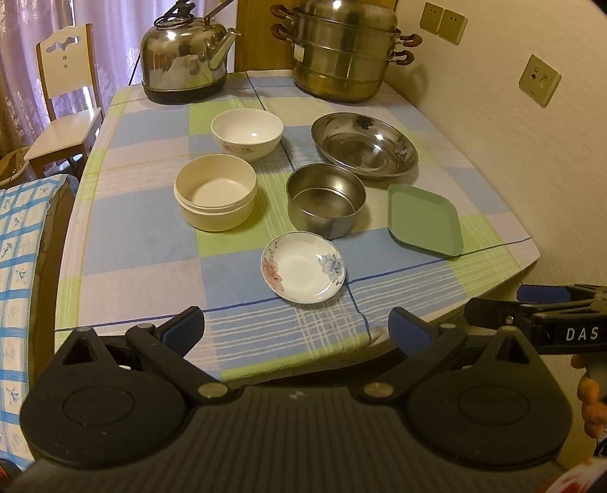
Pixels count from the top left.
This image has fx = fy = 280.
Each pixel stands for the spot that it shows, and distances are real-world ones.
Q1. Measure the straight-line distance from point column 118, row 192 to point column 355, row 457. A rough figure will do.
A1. Looks like 476 millimetres.

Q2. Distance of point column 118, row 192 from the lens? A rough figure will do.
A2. About 390 millimetres.

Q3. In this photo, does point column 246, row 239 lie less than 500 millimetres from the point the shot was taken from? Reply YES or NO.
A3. YES.

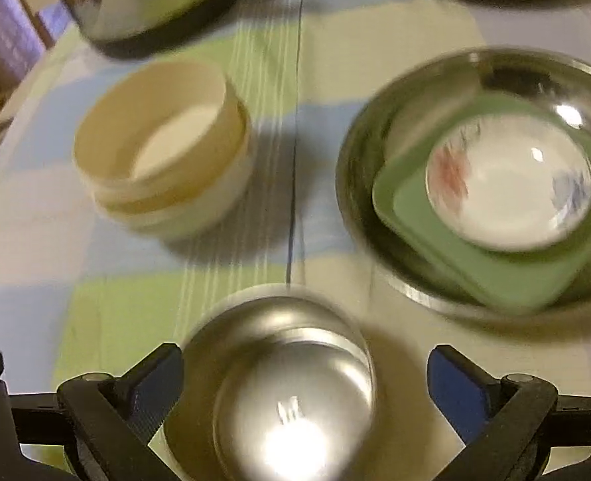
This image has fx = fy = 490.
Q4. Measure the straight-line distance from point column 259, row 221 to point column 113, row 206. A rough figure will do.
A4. Looks like 102 millimetres.

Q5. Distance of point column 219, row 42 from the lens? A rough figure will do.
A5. About 500 millimetres.

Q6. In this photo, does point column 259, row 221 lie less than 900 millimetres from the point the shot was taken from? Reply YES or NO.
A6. YES.

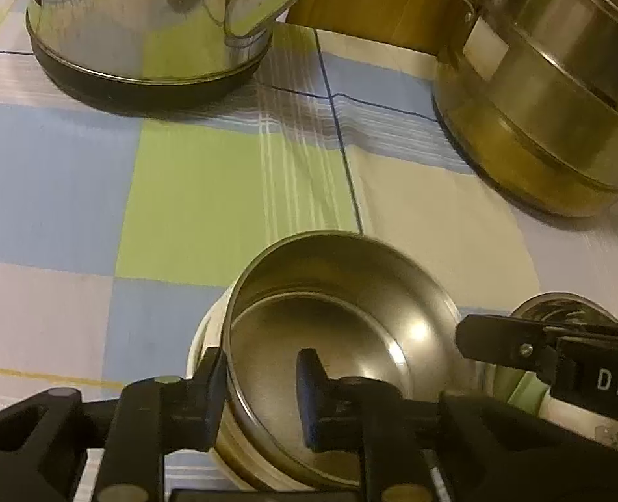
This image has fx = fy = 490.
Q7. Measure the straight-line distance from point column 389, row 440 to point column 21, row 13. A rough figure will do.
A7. Looks like 515 millimetres.

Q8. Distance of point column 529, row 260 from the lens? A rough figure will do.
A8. About 408 millimetres.

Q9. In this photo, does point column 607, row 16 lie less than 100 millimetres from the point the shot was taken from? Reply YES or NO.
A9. NO.

